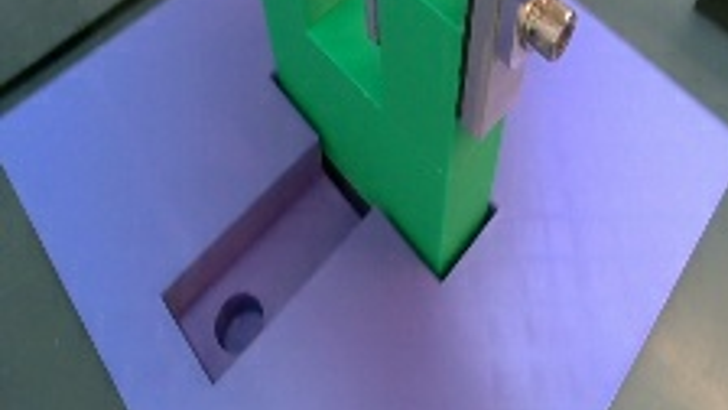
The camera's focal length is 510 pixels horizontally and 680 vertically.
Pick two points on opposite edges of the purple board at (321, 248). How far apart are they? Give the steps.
Physical size ≈ 24.5 cm
Edge pixels: (36, 94), (608, 404)
Size in pixels = √((608 − 36)² + (404 − 94)²) = 651 px
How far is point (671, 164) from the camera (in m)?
0.21
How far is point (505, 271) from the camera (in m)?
0.19
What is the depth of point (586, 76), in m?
0.23
